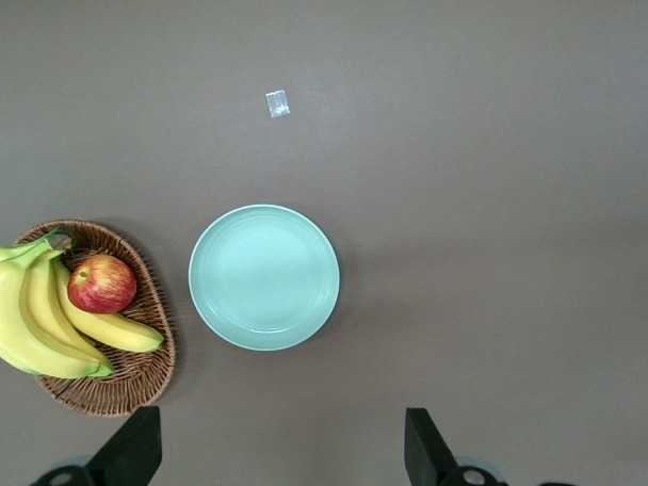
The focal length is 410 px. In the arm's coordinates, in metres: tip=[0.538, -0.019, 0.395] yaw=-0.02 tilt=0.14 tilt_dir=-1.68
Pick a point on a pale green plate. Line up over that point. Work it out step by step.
Pale green plate: pixel (262, 269)
Spot straight below the gripper: (305, 240)
Offset right in the image: about -0.059 m
Offset up in the image: about -0.040 m
Image right, in the arm's axes = (cos(yaw), sin(yaw)) = (cos(-0.02), sin(-0.02)) = (1.000, -0.020)
Image up, in the arm's axes = (-sin(yaw), cos(yaw)) = (0.020, 1.000)
Move = offset right * image right + offset up * image up = -0.059 * (1.000, -0.020) + (-0.040) * (0.020, 1.000) = (-0.060, -0.039) m
New position = tip + move = (0.538, -0.019) + (-0.060, -0.039) = (0.478, -0.058) m
Length of the move = sqrt((-0.060)^2 + (-0.039)^2) = 0.072 m
Lined up already (within 0.02 m)? 0.072 >= 0.02, so no
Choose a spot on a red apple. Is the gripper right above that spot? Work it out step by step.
Red apple: pixel (101, 287)
Spot straight below the gripper: (305, 240)
Offset right in the image: about -0.242 m
Offset up in the image: about -0.040 m
Image right, in the arm's axes = (cos(yaw), sin(yaw)) = (cos(-0.02), sin(-0.02)) = (1.000, -0.020)
Image up, in the arm's axes = (-sin(yaw), cos(yaw)) = (0.020, 1.000)
Move = offset right * image right + offset up * image up = -0.242 * (1.000, -0.020) + (-0.040) * (0.020, 1.000) = (-0.243, -0.035) m
New position = tip + move = (0.538, -0.019) + (-0.243, -0.035) = (0.295, -0.054) m
Length of the move = sqrt((-0.243)^2 + (-0.035)^2) = 0.246 m
Lined up (within 0.02 m)? 0.246 >= 0.02, so no
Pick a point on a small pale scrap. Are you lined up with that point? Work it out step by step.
Small pale scrap: pixel (277, 100)
Spot straight below the gripper: (305, 240)
Offset right in the image: about -0.033 m
Offset up in the image: about 0.177 m
Image right, in the arm's axes = (cos(yaw), sin(yaw)) = (cos(-0.02), sin(-0.02)) = (1.000, -0.020)
Image up, in the arm's axes = (-sin(yaw), cos(yaw)) = (0.020, 1.000)
Move = offset right * image right + offset up * image up = -0.033 * (1.000, -0.020) + 0.177 * (0.020, 1.000) = (-0.029, 0.178) m
New position = tip + move = (0.538, -0.019) + (-0.029, 0.178) = (0.509, 0.159) m
Length of the move = sqrt((-0.029)^2 + 0.178^2) = 0.180 m
Lined up (within 0.02 m)? 0.180 >= 0.02, so no
